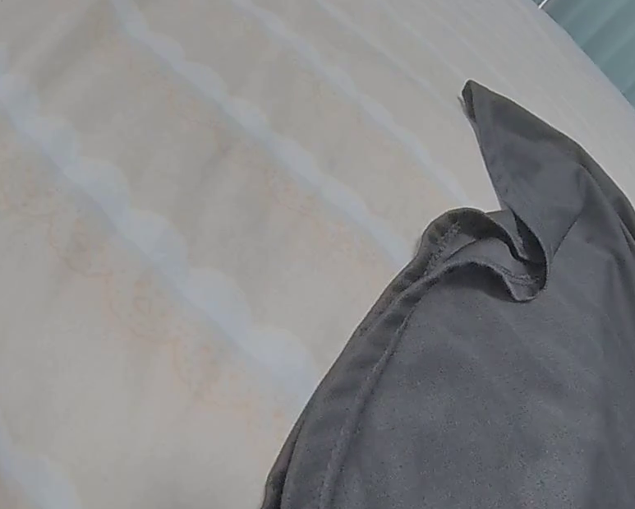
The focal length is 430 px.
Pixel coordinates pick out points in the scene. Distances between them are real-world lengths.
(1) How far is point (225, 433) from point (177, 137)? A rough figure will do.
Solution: roughly 11 centimetres
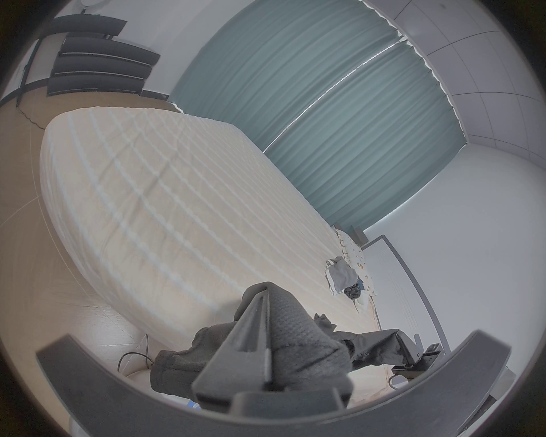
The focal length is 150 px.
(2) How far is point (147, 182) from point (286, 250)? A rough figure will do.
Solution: roughly 53 centimetres
